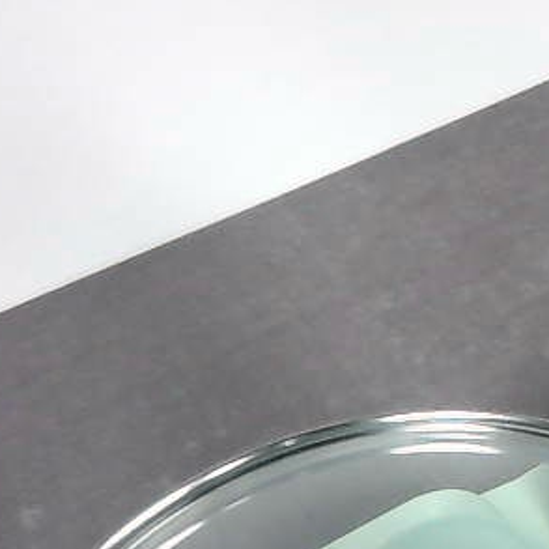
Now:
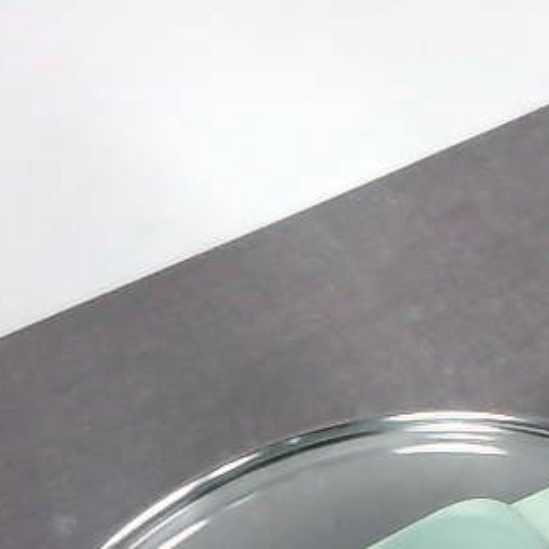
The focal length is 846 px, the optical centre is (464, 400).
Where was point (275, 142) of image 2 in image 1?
[244, 130]
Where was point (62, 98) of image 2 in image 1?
[24, 83]
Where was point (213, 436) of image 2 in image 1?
[182, 426]
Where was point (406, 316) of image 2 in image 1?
[377, 305]
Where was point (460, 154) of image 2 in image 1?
[432, 142]
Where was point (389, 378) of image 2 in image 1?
[360, 367]
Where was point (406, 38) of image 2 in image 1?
[375, 24]
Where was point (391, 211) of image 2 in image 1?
[362, 200]
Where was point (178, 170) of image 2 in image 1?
[145, 158]
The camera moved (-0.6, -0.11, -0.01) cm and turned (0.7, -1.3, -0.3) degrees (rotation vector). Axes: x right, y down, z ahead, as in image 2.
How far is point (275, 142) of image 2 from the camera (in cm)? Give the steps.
Same point in image 1: (244, 130)
Lens distortion: small
Corrected for the turn = (244, 130) rotated by (-0.7, 1.3, 0.3) degrees = (267, 142)
Disparity in x = 267 - 275 = -8 px, too small to triangulate
Depth by eye ≈ 65.5 cm
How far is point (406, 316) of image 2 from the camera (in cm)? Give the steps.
Same point in image 1: (377, 305)
Lens distortion: small
Corrected for the turn = (377, 305) rotated by (-0.7, 1.3, 0.3) degrees = (397, 315)
Disparity in x = 397 - 406 = -9 px, too small to triangulate
Depth by eye ≈ 61.6 cm
